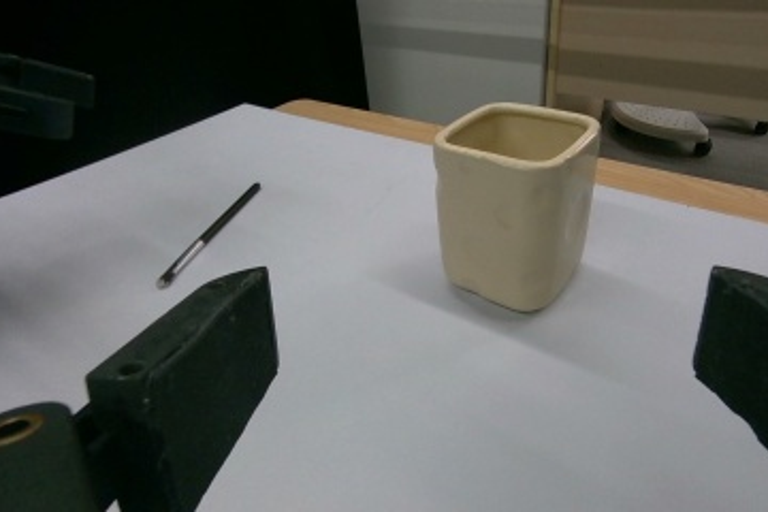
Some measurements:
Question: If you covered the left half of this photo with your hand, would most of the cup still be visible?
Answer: yes

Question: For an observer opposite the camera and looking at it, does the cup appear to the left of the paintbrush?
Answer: yes

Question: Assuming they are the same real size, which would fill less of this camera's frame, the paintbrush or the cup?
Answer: the paintbrush

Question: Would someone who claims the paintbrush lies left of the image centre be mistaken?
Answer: no

